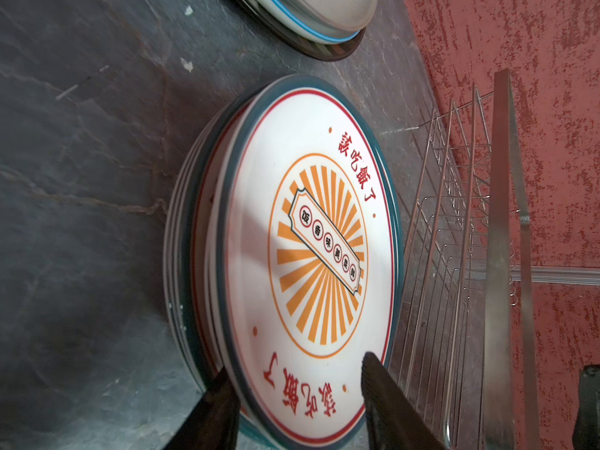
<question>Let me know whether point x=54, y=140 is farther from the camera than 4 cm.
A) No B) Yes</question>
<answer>B</answer>
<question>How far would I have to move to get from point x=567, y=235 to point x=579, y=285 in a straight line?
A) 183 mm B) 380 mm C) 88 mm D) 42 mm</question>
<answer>A</answer>
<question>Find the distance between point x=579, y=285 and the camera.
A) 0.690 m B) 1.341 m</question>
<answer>A</answer>
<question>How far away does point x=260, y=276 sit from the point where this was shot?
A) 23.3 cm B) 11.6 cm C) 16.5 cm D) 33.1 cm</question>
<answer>B</answer>
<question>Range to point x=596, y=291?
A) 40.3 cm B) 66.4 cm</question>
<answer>B</answer>
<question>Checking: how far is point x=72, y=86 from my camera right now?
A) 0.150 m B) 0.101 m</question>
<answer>B</answer>
